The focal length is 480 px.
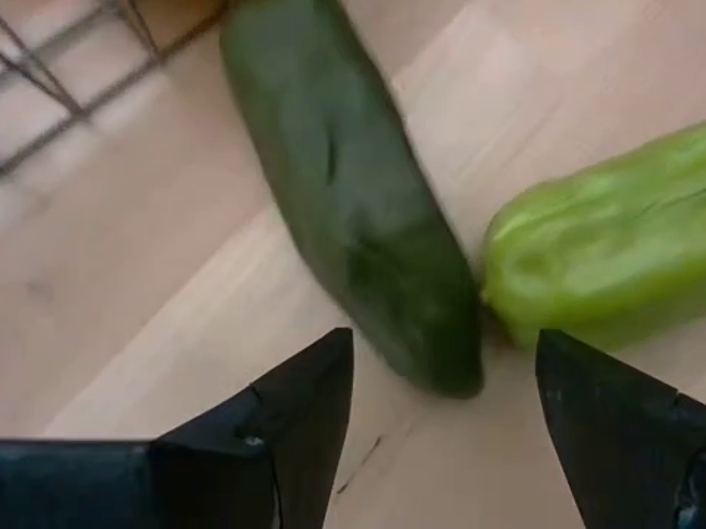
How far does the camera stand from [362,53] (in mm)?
133

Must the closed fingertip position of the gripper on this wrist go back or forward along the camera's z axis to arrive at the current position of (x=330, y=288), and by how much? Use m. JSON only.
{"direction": "forward", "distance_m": 0.029}

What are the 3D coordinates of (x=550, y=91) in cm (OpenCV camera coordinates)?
(7.2, -6.3, 16.8)

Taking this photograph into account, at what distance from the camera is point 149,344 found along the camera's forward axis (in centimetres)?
14.7

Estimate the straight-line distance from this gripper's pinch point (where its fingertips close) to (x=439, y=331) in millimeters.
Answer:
14

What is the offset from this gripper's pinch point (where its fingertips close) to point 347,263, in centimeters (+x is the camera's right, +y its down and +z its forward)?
(-1.9, -2.0, 1.6)

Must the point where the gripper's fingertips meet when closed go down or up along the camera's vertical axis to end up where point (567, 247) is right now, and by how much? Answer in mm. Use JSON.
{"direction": "up", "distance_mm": 24}

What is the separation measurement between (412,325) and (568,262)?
42 mm

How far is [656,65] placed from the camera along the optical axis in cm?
17.2

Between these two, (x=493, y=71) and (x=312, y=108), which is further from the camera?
(x=493, y=71)

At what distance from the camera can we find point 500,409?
14.8 centimetres

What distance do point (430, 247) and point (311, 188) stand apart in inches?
1.36

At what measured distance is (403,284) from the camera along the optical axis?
0.121 m

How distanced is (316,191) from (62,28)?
4.24 inches

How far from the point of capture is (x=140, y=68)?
0.526ft

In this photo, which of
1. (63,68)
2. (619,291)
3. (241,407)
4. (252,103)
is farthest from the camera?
(63,68)

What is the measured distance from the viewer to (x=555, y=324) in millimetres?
119

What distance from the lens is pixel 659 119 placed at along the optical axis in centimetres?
16.8

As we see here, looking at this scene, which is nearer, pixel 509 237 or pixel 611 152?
pixel 509 237

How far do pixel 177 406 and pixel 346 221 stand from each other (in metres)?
0.077

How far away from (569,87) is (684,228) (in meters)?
0.081

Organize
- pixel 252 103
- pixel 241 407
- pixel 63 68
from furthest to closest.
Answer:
pixel 63 68, pixel 252 103, pixel 241 407

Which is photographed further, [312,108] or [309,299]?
[309,299]

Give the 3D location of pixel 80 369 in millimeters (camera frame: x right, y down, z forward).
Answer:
(-80, 31, 145)

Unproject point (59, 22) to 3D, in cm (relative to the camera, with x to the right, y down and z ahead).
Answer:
(-9.4, -7.8, 16.0)

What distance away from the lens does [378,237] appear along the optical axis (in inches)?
4.74

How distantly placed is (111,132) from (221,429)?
0.128 meters
